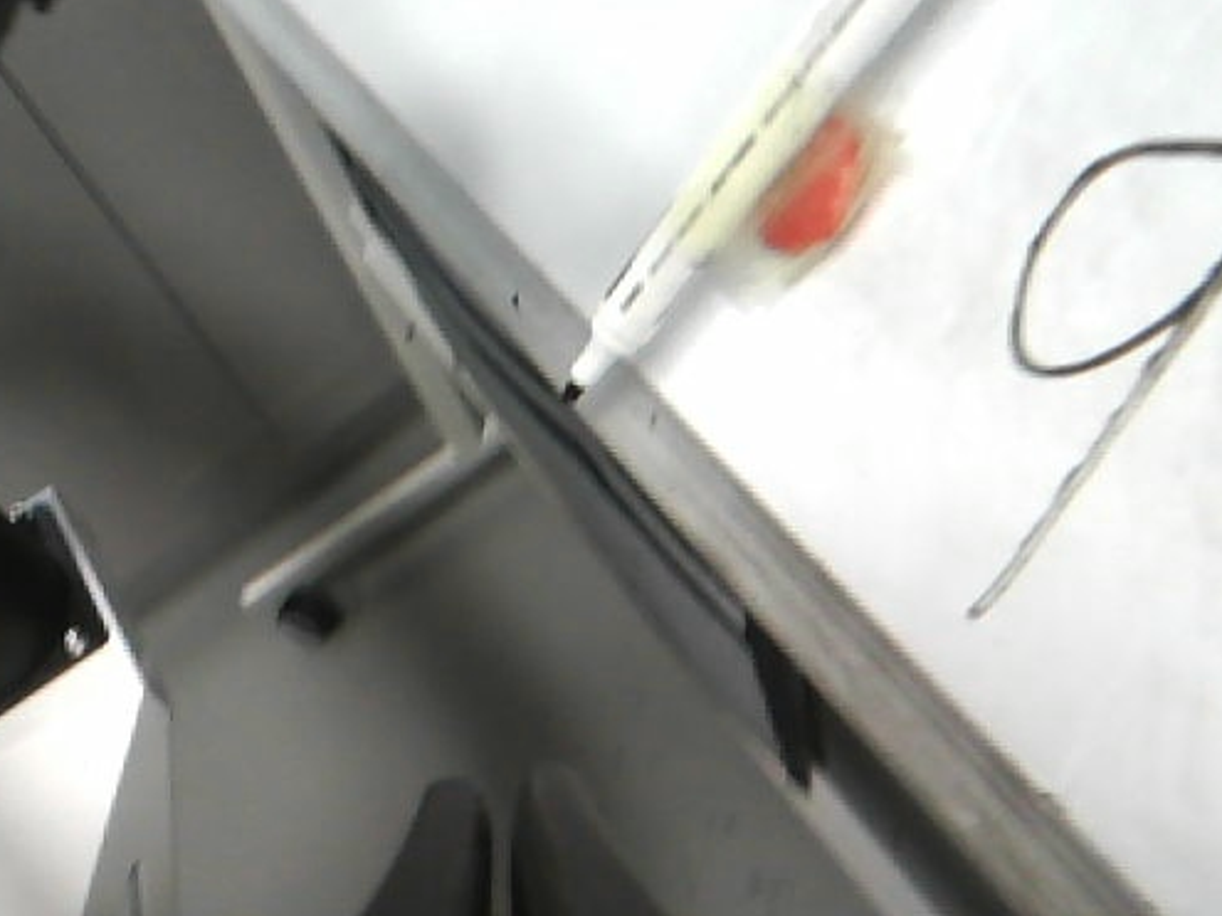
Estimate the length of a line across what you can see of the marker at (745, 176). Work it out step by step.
True size ≈ 1.4 cm
Opposite edges: (711, 149), (765, 193)
Size in the image = √((765 − 711)² + (193 − 149)²) = 70 px
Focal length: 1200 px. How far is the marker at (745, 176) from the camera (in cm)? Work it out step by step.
Distance from the camera = focal length × true size / size in the image = 1200 × 1.4 / 70 = 24.0 cm
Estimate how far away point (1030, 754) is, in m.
0.232
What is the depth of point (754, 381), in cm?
28.1
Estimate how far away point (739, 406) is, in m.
0.285
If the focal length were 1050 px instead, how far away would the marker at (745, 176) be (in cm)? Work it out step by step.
Distance from the camera = focal length × true size / size in the image = 1050 × 1.4 / 70 = 21.0 cm
